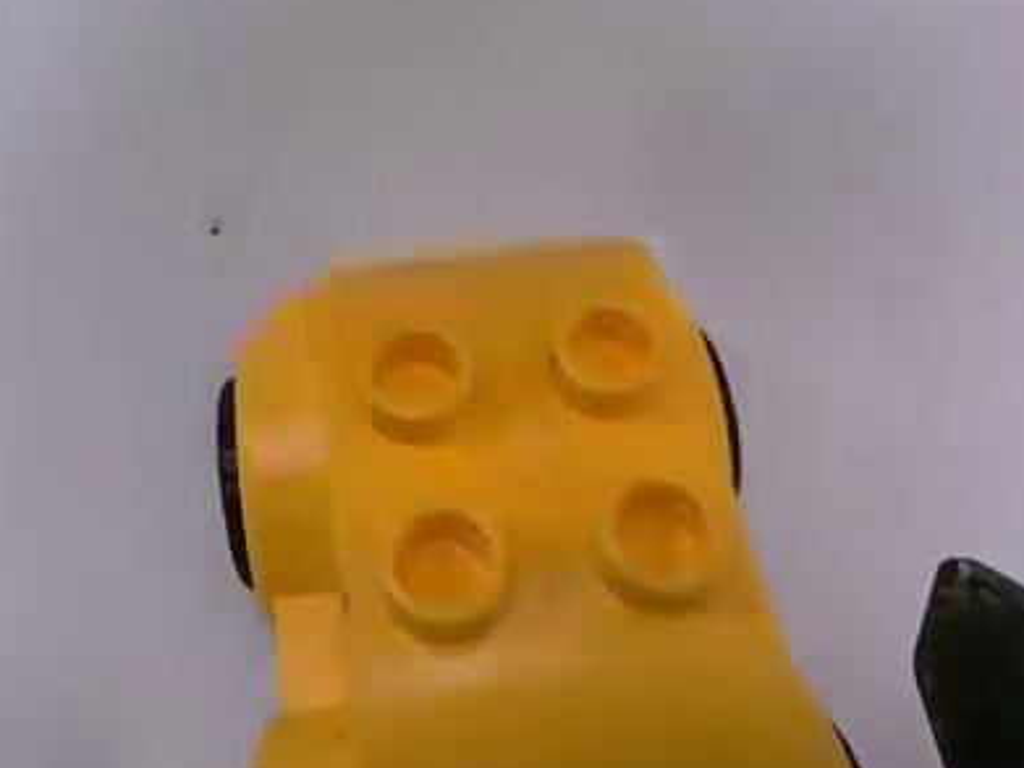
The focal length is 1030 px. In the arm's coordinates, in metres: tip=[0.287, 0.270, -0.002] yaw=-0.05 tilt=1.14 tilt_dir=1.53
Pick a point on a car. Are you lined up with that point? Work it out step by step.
Car: at (585, 761)
Going straight down, the gripper lands at: (424, 624)
Gap right in the picture ≈ 0.012 m
Gap up in the picture ≈ -0.015 m
Picture right, in the arm's axes = (cos(yaw), sin(yaw)) = (cos(-0.05), sin(-0.05)) = (0.999, -0.050)
Picture up, in the arm's axes = (-sin(yaw), cos(yaw)) = (0.050, 0.999)
Move = gap right * picture right + gap up * picture up = 0.012 * (0.999, -0.050) + (-0.015) * (0.050, 0.999) = (0.011, -0.016) m
New position = tip + move = (0.287, 0.270) + (0.011, -0.016) = (0.298, 0.254) m
Distance to move = sqrt(0.011^2 + (-0.016)^2) = 0.019 m
Lined up (within 0.02 m)? 0.019 < 0.02, so yes
